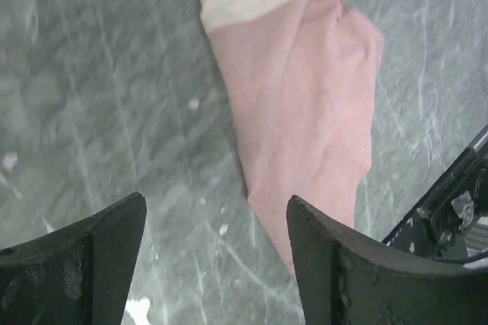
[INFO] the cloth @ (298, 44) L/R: right
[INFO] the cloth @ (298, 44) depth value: 23.6 centimeters
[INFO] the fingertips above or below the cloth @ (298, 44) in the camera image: below
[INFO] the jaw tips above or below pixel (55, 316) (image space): above
